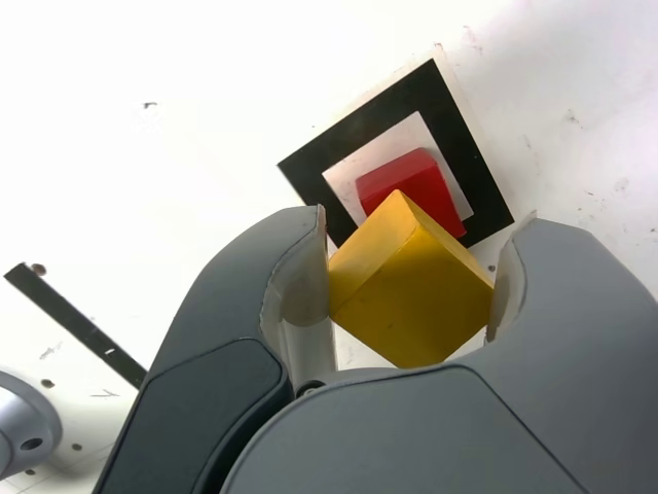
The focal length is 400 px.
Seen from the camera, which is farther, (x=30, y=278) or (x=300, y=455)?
(x=30, y=278)

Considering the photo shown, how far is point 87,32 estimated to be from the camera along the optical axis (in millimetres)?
195

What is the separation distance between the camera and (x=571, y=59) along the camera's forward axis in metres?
0.198

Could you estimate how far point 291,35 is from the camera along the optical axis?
7.67 inches

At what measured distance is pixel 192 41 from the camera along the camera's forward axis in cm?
19.6

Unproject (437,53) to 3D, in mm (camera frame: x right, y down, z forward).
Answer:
(55, -96, 198)

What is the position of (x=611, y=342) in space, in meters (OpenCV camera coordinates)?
(0.046, 0.015, 0.064)

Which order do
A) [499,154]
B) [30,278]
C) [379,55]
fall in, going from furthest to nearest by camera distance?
[30,278], [499,154], [379,55]

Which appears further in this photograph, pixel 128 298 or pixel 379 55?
pixel 128 298

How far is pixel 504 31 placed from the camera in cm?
19.3

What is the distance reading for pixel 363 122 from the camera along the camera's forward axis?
21.3 cm

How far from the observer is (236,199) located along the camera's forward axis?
23.2cm

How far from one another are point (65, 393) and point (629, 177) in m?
0.406

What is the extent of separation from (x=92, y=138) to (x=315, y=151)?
122 millimetres

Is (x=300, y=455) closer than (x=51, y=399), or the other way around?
(x=300, y=455)

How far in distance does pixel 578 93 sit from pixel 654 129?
0.049 metres

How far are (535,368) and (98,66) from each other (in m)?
0.232

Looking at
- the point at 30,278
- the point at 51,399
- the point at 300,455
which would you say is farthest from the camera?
the point at 51,399

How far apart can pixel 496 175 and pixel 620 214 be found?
0.082 meters

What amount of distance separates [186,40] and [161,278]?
140mm

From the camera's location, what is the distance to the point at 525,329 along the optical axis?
0.067 meters

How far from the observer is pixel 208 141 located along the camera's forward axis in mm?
218

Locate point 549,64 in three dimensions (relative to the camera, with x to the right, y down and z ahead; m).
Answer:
(0.112, -0.092, 0.200)
